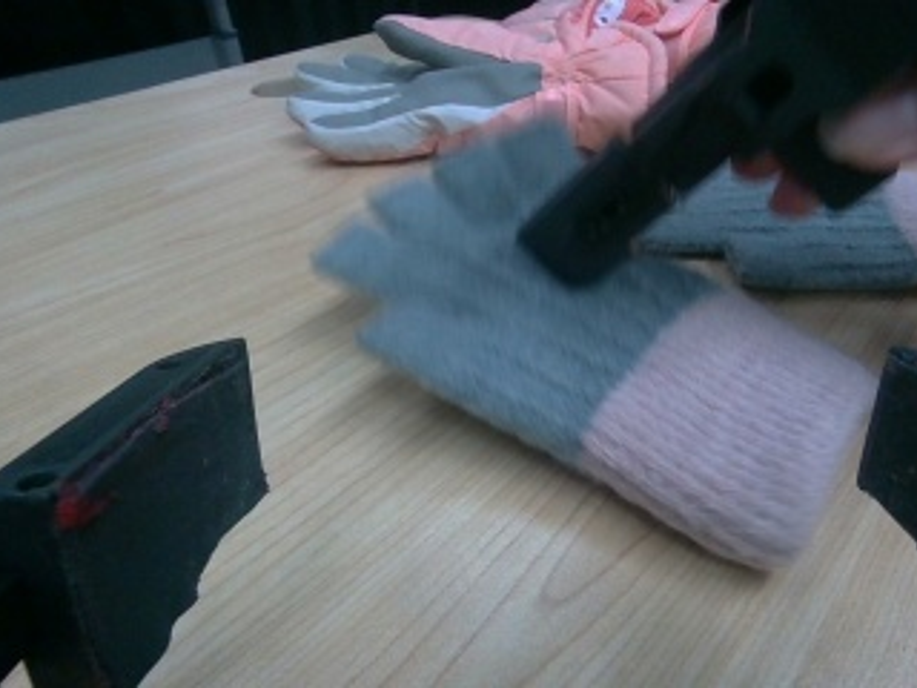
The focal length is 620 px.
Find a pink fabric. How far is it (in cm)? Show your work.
Location: (726, 422)
Opposite edges: (633, 370), (832, 484)
Apparent size = √((832 − 633)² + (484 − 370)²) = 229 px
Real size ≈ 5.3 cm
Distance = focal length × real size / apparent size = 620 × 5.3 / 229 = 14.3 cm
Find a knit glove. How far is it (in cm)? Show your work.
Location: (637, 371)
Opposite edges: (399, 188), (817, 518)
Apparent size = √((817 − 399)² + (518 − 188)²) = 533 px
Real size ≈ 14.9 cm
Distance = focal length × real size / apparent size = 620 × 14.9 / 533 = 17.3 cm
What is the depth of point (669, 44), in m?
0.367
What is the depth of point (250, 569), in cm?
14.4
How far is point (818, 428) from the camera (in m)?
0.150
